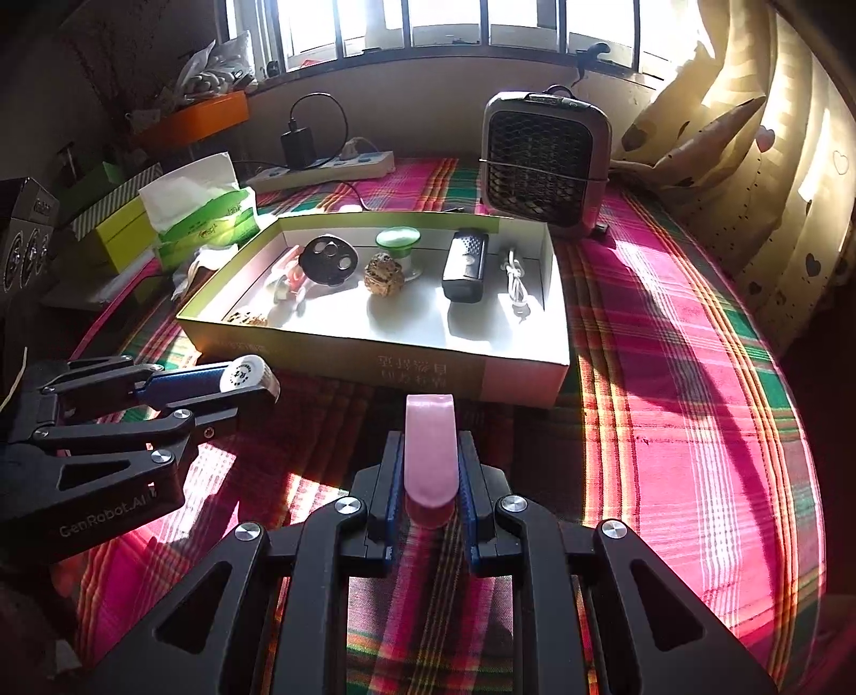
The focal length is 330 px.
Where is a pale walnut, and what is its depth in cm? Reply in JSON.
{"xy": [384, 278], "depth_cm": 21.0}
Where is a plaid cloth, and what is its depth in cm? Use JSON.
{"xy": [673, 430], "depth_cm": 14.4}
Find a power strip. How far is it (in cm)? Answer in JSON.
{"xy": [373, 165], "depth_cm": 41.4}
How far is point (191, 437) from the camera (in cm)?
9.4
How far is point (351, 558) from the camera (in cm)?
6.4
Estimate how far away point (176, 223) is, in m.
0.29
